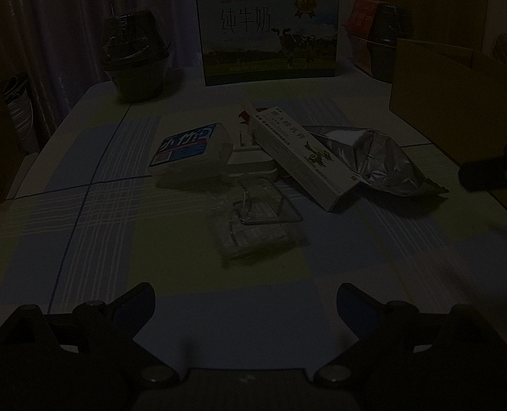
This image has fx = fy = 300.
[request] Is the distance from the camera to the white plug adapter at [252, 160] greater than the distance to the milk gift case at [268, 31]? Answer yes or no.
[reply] No.
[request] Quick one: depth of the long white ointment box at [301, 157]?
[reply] 11.2 inches.
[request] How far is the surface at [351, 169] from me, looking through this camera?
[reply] 11.6 inches.
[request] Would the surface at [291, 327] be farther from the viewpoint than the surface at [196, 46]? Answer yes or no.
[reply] No.
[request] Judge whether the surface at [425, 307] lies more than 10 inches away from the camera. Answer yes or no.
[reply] No.
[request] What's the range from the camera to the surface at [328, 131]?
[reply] 12.7 inches.
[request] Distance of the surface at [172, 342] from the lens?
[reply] 7.4 inches.
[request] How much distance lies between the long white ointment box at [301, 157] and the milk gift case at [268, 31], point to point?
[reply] 14.1 inches.
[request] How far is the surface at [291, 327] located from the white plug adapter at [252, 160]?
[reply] 6.9 inches.
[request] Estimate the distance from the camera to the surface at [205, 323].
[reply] 7.9 inches.
